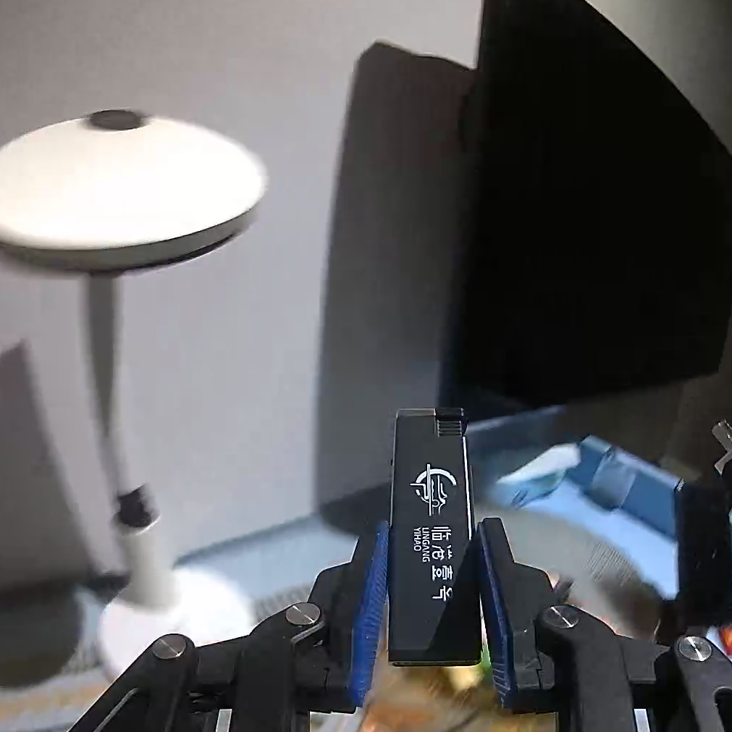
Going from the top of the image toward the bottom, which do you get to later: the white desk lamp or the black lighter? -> the black lighter
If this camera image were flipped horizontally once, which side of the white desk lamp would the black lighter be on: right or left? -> left
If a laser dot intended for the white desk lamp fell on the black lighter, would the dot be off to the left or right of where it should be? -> right
